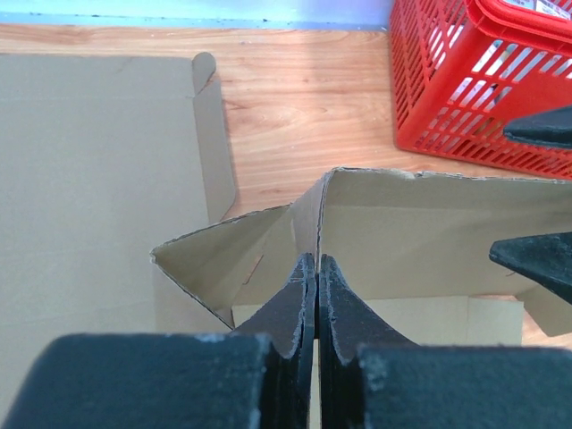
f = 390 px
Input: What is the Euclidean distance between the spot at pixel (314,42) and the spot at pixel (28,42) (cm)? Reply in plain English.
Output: The spot at pixel (28,42) lies at a distance from the spot at pixel (314,42) of about 35.8 centimetres.
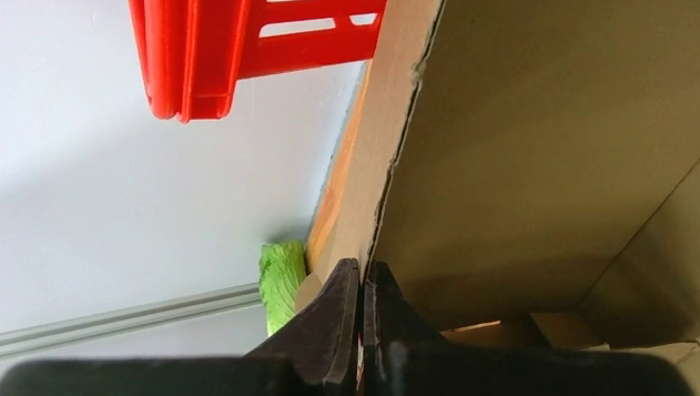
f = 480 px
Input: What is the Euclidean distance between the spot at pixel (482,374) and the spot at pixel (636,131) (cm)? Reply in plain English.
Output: The spot at pixel (636,131) lies at a distance from the spot at pixel (482,374) of about 20.4 centimetres.
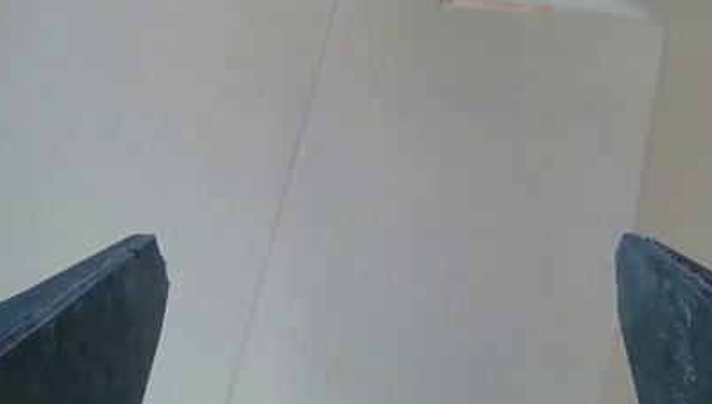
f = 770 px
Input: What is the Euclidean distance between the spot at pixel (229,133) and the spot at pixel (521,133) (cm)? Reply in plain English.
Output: The spot at pixel (521,133) lies at a distance from the spot at pixel (229,133) of about 16.4 centimetres.
